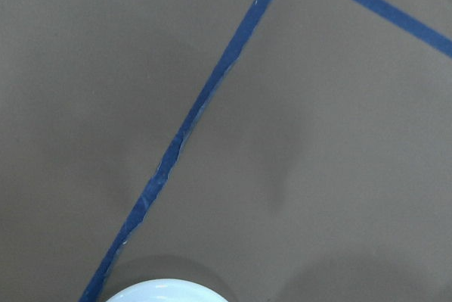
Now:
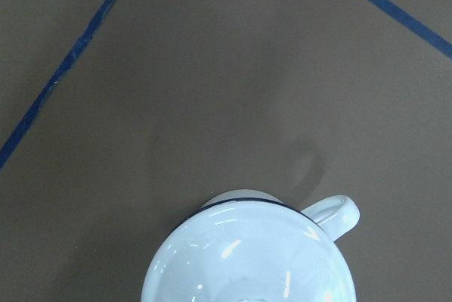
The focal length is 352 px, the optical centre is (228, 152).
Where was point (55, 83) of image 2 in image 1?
[124, 244]
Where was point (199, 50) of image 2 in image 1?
[313, 182]
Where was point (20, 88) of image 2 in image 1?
[76, 254]
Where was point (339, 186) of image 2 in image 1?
out of view
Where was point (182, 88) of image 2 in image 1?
[294, 233]
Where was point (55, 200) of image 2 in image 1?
out of view
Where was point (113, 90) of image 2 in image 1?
[202, 245]
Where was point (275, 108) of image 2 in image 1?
[417, 248]
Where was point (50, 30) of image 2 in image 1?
[109, 172]
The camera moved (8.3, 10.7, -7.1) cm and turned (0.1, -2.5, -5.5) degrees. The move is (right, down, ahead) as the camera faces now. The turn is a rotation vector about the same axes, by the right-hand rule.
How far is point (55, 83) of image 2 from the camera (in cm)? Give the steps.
Match in image 1: (124, 244)
Lens distortion: small
Corrected for the turn = (124, 244) rotated by (-0.1, 2.5, 5.5) degrees = (132, 234)
Parallax in y = 234 - 83 = 151 px
Pixels from centre = 234 - 152 = 82 px
Depth = (focal length * move down - pixels from centre * move ahead) / parallax = (352 * 10.7 - 82 * (-7.1)) / 151 = (3766.4 - (-582.2)) / 151 = 4348.6 / 151 = 28.8 cm
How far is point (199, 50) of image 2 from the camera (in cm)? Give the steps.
Match in image 1: (313, 182)
Lens distortion: small
Corrected for the turn = (313, 182) rotated by (-0.1, 2.5, 5.5) degrees = (326, 192)
Parallax in y = 192 - 50 = 142 px
Pixels from centre = 192 - 152 = 40 px
Depth = (focal length * move down - pixels from centre * move ahead) / parallax = (352 * 10.7 - 40 * (-7.1)) / 142 = (3766.4 - (-284)) / 142 = 4050.4 / 142 = 28.5 cm
